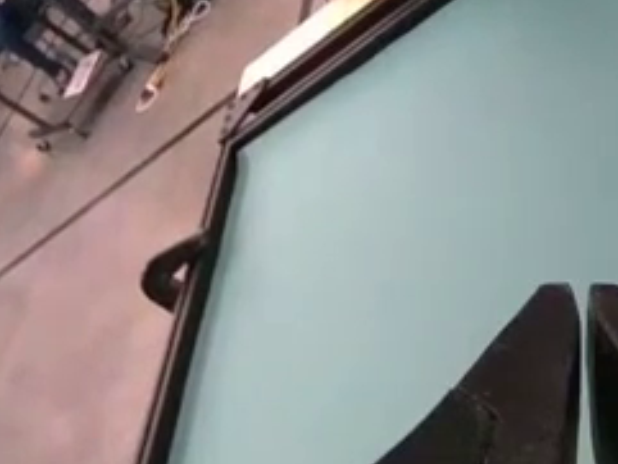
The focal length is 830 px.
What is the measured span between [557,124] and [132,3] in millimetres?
4482

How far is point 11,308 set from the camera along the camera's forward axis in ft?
13.111

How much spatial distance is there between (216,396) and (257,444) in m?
0.082

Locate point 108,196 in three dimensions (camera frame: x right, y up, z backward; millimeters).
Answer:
(-836, 163, -3894)

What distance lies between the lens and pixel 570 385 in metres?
0.073

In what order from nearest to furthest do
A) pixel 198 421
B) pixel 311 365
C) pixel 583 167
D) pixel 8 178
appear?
pixel 583 167
pixel 311 365
pixel 198 421
pixel 8 178

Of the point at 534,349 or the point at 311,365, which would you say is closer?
the point at 534,349

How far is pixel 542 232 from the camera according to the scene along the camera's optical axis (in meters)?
0.471

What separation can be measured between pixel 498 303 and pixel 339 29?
1.478 feet

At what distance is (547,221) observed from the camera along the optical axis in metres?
0.472

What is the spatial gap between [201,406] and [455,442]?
2.050 ft

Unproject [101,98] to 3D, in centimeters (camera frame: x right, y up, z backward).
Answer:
(-109.2, 73.4, -484.8)

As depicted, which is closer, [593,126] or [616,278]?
[616,278]

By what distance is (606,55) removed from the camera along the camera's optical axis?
50.9cm

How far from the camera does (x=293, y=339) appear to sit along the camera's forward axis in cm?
61.8

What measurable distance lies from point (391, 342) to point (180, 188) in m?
2.866

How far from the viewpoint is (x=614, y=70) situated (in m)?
0.496

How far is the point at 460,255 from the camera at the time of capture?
520mm

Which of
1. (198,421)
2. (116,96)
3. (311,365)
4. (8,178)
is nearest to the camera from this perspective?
(311,365)

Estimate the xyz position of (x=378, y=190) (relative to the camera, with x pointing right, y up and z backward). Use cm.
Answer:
(5.4, 3.1, -63.7)

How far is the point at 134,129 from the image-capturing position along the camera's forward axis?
4161 mm

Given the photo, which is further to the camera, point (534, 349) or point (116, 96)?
point (116, 96)
